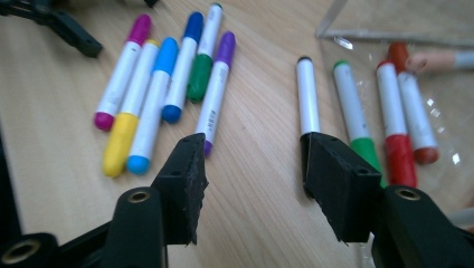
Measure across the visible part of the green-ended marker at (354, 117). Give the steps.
Actual size ≈ 1.3 cm
Opposite edges: (346, 120), (363, 115)
Apparent size = √((363 - 346)² + (120 - 115)²) = 18 px
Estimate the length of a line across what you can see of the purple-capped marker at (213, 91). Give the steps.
Actual size ≈ 1.5 cm
Opposite edges: (205, 90), (223, 94)
Apparent size = √((223 - 205)² + (94 - 90)²) = 18 px
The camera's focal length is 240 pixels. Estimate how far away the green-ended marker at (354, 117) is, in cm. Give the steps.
Distance from the camera = focal length × actual size / apparent size = 240 × 1.3 / 18 = 17.3 cm
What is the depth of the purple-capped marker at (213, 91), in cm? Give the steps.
Distance from the camera = focal length × actual size / apparent size = 240 × 1.5 / 18 = 20.0 cm
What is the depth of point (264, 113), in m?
0.207
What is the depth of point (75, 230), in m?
0.151
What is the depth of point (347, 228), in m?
0.074
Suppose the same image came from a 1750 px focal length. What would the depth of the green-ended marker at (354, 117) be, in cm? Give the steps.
Distance from the camera = focal length × actual size / apparent size = 1750 × 1.3 / 18 = 126.4 cm
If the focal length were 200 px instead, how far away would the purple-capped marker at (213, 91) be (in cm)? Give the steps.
Distance from the camera = focal length × actual size / apparent size = 200 × 1.5 / 18 = 16.7 cm
